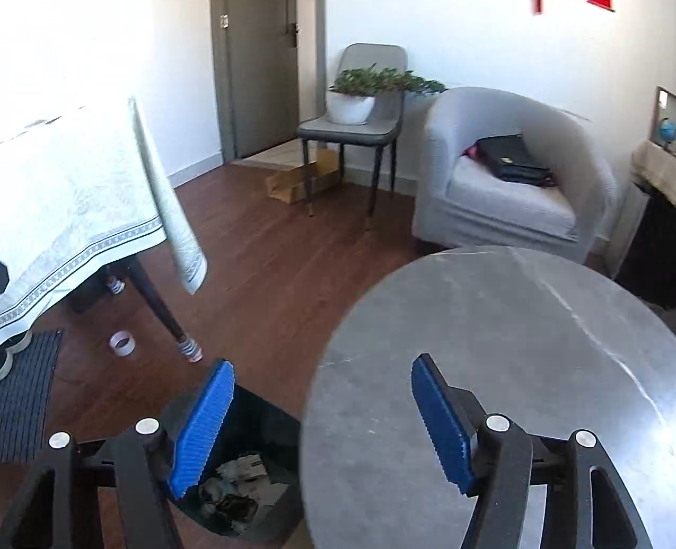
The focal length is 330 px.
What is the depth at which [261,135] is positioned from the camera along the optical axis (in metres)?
2.39

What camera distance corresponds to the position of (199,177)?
6.726ft

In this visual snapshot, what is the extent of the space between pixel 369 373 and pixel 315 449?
75 millimetres

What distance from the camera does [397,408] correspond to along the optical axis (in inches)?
8.65

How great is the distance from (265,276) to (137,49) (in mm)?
1564

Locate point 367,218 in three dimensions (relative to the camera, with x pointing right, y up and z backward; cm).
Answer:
(12.9, 24.8, -141.7)

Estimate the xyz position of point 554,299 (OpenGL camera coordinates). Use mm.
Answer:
(249, -28, -313)

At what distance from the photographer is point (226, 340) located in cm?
92.3

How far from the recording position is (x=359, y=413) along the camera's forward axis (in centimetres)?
21.6

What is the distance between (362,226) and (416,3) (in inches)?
46.07

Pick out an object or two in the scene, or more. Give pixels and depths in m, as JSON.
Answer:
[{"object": "tape roll", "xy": [122, 342], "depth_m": 0.851}, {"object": "round grey table", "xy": [535, 341], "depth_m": 0.266}]

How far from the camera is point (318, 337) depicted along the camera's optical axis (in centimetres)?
94.7

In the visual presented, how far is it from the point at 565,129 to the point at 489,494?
1.45 meters

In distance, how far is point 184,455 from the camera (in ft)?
0.22

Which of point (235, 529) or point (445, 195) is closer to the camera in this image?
point (235, 529)

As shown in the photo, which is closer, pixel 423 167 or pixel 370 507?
pixel 370 507

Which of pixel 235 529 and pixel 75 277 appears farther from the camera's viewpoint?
pixel 235 529

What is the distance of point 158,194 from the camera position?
1.705 ft
